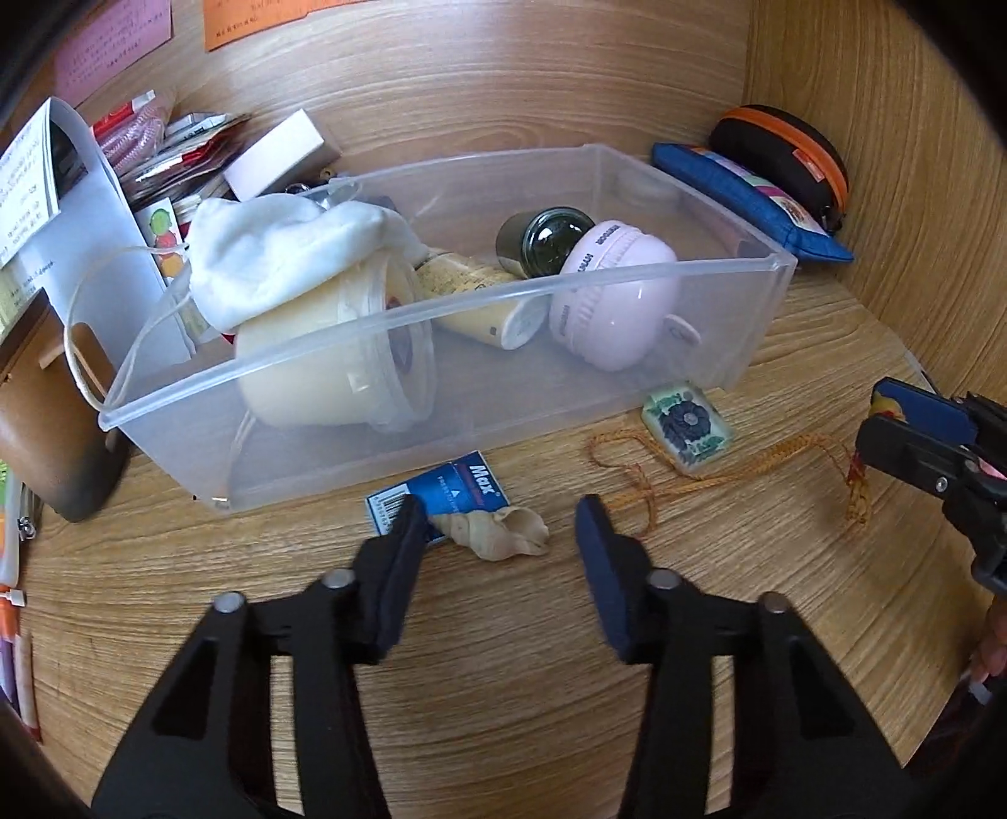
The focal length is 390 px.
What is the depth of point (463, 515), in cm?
12.1
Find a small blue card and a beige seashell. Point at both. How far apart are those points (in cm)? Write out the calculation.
Small blue card: pixel (463, 484), depth ≈ 13.8 cm
Beige seashell: pixel (505, 533), depth ≈ 11.9 cm
Difference across the image ≈ 1.9 cm
Depth difference = 13.8 − 11.9 = 1.9 cm
Total distance = √(difference across the image² + depth difference²) = √(1.9² + 1.9²) = 2.7 cm
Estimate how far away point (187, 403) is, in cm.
8.3
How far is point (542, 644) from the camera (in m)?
0.105
